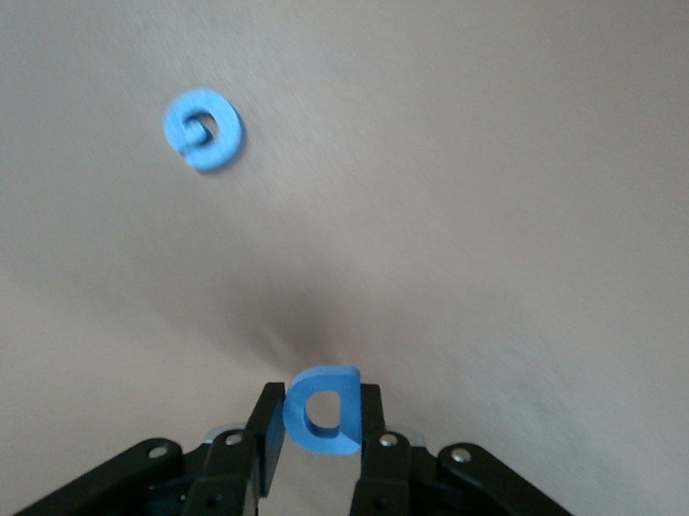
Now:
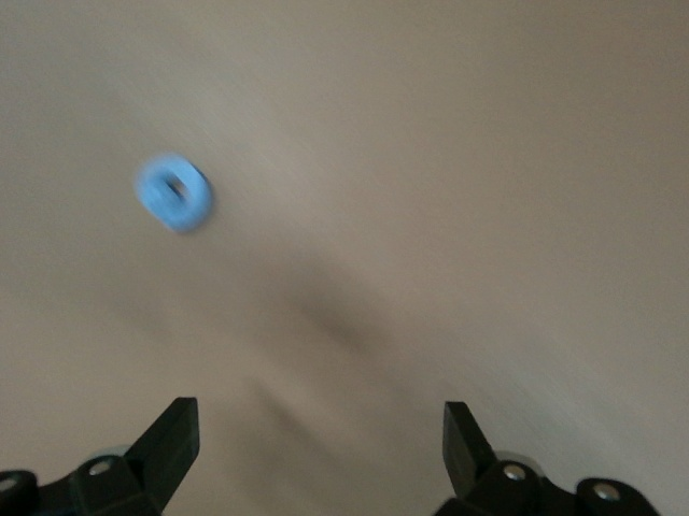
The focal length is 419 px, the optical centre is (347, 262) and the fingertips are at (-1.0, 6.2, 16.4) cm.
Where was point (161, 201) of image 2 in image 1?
[189, 137]
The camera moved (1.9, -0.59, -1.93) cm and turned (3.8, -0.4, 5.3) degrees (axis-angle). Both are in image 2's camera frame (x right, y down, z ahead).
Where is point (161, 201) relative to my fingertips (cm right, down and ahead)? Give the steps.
Same point in image 1: (189, 137)
Lens distortion: small
Without the rotation = (189, 137) rotated by (-3.8, 0.4, -5.3) degrees = (185, 182)
Shift in x = 185 - 161 = 24 px
Pixels from centre = 185 - 347 = -162 px
Depth = (focal length · move right - pixels from centre · move ahead) / shift = (419 · 1.9 - (-162) · (-1.93)) / 24 = (796.1 - 312.66) / 24 = 483.44 / 24 = 20.1 cm
Right of the camera = (x - centre x) · depth / focal length = (161 - 347) · 20.1 / 419 = -8.9 cm
Down from the camera = (y - centre y) · depth / focal length = (201 - 262) · 20.1 / 419 = -2.9 cm
Offset = (right, down, depth) - fingertips = (-8.9, -2.9, 20.1) - (-1.0, 6.2, 16.4) = (-7.9, -9.1, 3.7) cm
Between the fingers? no
